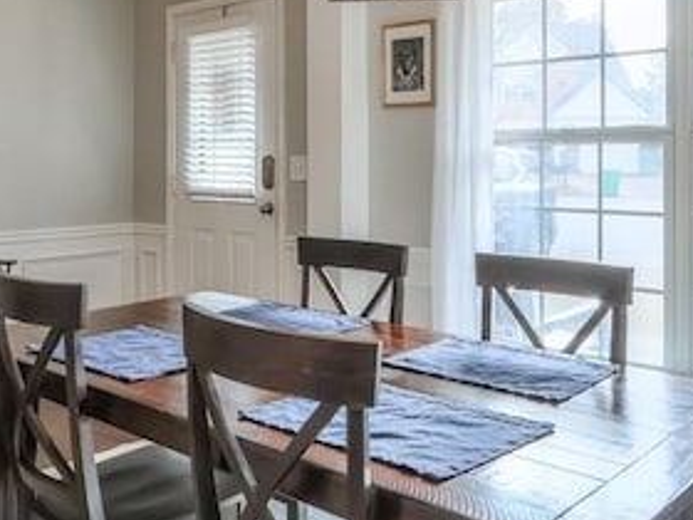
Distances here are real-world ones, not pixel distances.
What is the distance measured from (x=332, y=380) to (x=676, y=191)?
214 cm

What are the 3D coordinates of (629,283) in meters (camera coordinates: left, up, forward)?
(-0.74, -0.05, 2.08)

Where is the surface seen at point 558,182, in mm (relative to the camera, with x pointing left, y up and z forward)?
(-856, 329, 3167)

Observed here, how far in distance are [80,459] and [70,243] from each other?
316 centimetres

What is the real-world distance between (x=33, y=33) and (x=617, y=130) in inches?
128

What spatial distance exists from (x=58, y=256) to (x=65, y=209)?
285 mm

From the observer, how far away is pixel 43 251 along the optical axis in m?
4.48

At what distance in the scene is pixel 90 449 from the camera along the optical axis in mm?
1729

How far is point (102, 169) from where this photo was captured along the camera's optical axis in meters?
4.76

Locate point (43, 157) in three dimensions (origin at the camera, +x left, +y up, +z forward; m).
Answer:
(1.79, 0.61, 4.44)

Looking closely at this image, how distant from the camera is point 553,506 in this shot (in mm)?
1204

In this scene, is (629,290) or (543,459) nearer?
(543,459)

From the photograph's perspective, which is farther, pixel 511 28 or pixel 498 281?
pixel 511 28

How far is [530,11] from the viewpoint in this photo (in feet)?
10.3

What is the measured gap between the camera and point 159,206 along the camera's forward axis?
15.7 ft

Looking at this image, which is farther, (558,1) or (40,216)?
(40,216)

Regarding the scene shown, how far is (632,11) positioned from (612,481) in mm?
2149

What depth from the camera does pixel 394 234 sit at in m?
3.66

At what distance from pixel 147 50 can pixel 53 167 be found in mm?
950

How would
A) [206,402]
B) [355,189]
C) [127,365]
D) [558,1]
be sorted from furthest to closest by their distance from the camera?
1. [355,189]
2. [558,1]
3. [127,365]
4. [206,402]

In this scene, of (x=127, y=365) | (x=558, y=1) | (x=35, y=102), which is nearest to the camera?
(x=127, y=365)

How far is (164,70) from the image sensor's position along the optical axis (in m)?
4.66

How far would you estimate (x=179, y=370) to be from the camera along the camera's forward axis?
1843 millimetres
